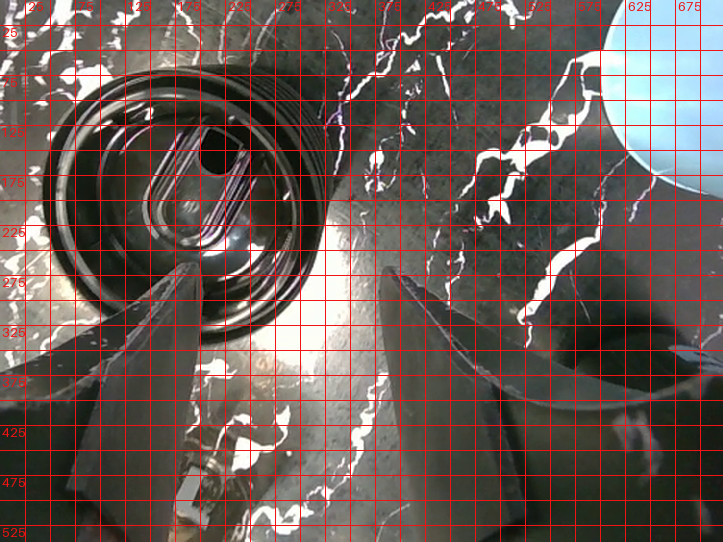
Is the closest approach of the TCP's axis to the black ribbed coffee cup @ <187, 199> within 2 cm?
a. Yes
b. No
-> b. No
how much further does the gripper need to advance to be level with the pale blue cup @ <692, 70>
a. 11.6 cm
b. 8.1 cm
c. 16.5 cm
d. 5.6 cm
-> d. 5.6 cm
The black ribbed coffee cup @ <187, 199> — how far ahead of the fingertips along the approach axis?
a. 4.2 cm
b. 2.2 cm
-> a. 4.2 cm
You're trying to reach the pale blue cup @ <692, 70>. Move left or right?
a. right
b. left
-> a. right
